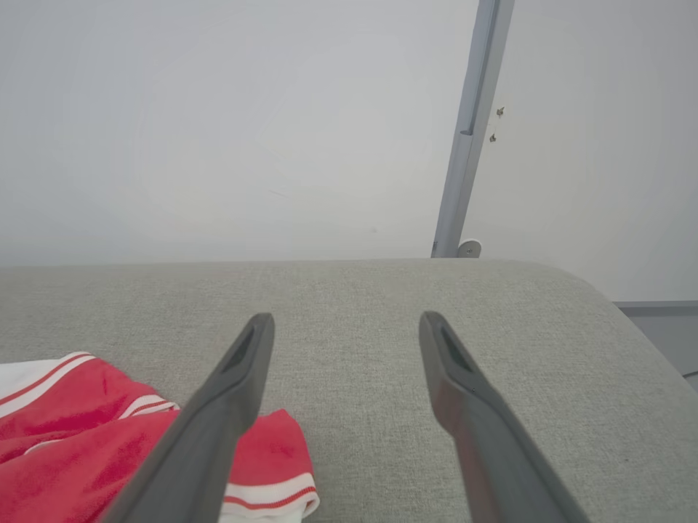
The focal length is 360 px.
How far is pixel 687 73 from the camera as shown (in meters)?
0.564

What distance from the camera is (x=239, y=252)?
1.903 ft

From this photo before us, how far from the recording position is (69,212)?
1.673ft

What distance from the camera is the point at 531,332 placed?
0.335 metres

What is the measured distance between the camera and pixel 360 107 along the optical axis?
0.484m

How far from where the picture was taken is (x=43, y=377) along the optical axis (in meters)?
0.240

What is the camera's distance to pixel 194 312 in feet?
1.076

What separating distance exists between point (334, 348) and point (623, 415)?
220 millimetres

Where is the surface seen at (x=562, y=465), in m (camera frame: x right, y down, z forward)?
(0.136, 0.131, 0.231)

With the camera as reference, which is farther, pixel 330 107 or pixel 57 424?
pixel 330 107

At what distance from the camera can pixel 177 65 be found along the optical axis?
0.429 metres

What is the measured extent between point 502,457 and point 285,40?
0.484 meters

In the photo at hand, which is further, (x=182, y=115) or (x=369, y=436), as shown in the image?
(x=182, y=115)

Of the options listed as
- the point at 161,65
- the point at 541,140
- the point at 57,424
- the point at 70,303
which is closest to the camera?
the point at 57,424

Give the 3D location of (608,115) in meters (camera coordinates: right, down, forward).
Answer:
(0.423, -0.237, 0.588)

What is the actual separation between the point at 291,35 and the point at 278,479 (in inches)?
17.88

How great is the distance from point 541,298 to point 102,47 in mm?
571

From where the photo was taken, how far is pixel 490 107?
0.556 metres

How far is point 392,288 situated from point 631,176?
0.573 m

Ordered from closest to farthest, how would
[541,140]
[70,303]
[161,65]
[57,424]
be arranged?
1. [57,424]
2. [70,303]
3. [161,65]
4. [541,140]

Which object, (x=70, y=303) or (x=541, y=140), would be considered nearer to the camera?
(x=70, y=303)

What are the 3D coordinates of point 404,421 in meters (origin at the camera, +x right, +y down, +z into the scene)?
(0.038, 0.110, 0.249)

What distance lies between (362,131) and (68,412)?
0.440 metres
